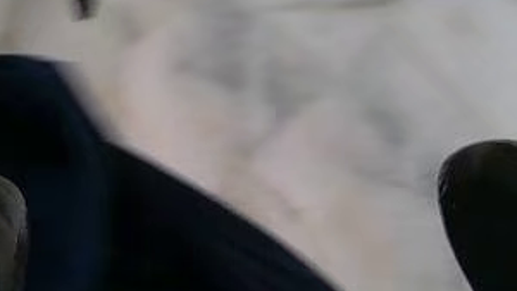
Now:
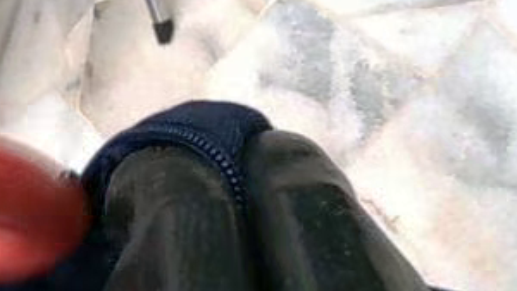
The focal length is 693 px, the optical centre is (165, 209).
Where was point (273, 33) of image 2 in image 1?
[192, 19]
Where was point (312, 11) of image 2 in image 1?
[232, 1]
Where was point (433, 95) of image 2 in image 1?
[339, 94]
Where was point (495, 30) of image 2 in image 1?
[400, 37]
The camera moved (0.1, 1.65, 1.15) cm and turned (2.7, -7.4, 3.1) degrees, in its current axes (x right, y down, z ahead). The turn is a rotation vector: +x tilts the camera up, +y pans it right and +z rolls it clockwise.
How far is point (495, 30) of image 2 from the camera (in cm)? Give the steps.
Match in image 1: (400, 37)
Lens distortion: small
With the camera's turn undone = (400, 37) rotated by (-2.7, 7.4, -3.1) degrees = (492, 48)
Disparity in y = 48 − 30 = 18 px
Pixels from centre = 48 − 209 = -161 px
Depth = (focal length × move down − pixels from centre × move ahead) ÷ disparity = (693 × 1.65 − (-161) × 1.15) ÷ 18 = (1143.45 − (-185.15)) ÷ 18 = 1328.6 ÷ 18 = 73.8 cm
